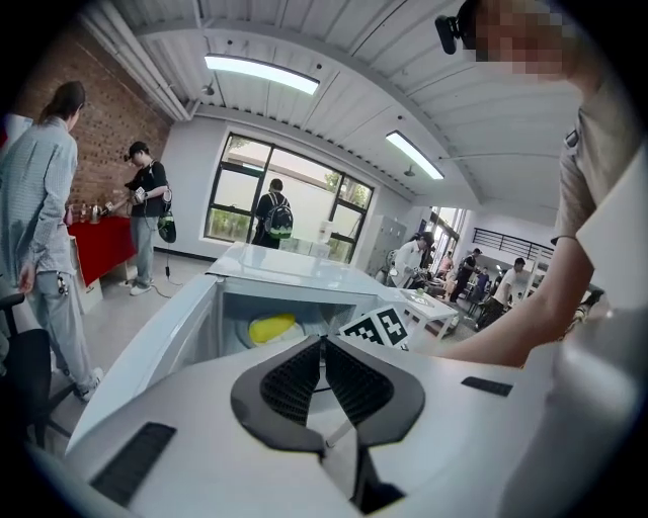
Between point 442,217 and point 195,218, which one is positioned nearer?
point 195,218

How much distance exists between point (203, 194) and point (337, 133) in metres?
2.675

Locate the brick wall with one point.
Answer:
(97,131)

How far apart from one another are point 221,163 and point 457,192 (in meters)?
5.005

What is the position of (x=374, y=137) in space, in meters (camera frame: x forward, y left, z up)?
(2.085, -0.843, 2.076)

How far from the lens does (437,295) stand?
12.761ft

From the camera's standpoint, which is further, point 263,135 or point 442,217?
point 442,217

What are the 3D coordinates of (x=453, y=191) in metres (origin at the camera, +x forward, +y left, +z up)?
(2.708, -2.946, 1.585)

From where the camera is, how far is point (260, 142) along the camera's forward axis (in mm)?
2524

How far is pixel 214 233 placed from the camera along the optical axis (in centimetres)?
275.1

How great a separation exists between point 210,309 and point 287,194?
3.319m

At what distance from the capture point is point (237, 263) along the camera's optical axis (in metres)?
0.288

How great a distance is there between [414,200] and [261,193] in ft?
12.915

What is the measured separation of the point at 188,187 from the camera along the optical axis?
2100 mm

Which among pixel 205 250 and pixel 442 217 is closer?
pixel 205 250

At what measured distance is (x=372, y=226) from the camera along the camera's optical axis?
11.739 feet

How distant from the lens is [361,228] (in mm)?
3959

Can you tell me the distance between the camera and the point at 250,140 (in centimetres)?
244.7
